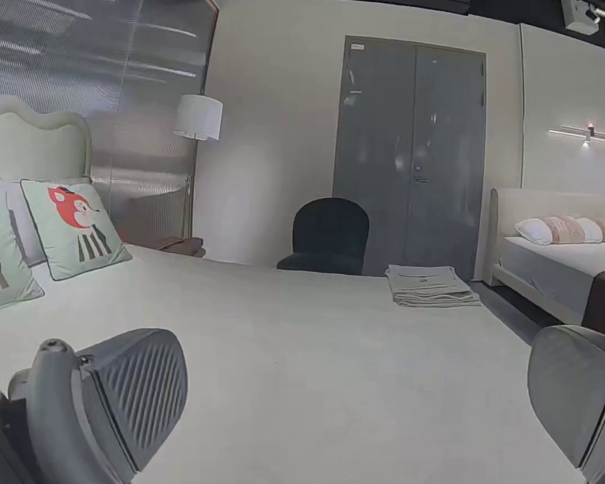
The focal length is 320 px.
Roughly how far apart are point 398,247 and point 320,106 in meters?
1.494

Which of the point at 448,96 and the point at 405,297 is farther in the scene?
the point at 448,96

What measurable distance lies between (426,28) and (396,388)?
3.114 metres

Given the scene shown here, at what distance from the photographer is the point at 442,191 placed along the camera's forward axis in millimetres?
2713

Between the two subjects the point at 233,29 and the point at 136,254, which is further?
the point at 233,29

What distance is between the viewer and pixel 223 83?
2.765m

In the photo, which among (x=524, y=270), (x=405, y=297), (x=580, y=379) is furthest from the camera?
(x=524, y=270)

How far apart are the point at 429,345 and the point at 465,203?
7.772 ft

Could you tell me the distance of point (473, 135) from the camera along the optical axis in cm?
256.3

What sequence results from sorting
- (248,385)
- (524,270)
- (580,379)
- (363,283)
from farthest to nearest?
(524,270), (363,283), (248,385), (580,379)

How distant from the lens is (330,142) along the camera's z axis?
9.017 ft

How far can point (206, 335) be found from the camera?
77.7cm

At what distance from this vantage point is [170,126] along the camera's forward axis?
2.415 meters

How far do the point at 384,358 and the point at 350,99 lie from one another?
250.4 cm

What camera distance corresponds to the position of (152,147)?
2240 millimetres

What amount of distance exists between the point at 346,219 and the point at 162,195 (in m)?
1.528

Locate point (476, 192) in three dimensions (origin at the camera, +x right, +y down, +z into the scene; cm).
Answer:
(163.3, -42.0, 266.6)

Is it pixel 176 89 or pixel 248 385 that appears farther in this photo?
pixel 176 89

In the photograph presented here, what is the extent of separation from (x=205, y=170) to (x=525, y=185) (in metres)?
3.109

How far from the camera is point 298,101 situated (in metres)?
2.712

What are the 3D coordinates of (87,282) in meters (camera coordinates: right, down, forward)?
(-0.746, 0.173, 0.965)

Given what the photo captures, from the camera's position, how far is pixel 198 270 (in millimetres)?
1276

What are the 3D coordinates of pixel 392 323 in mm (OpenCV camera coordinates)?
(253, 244, 892)
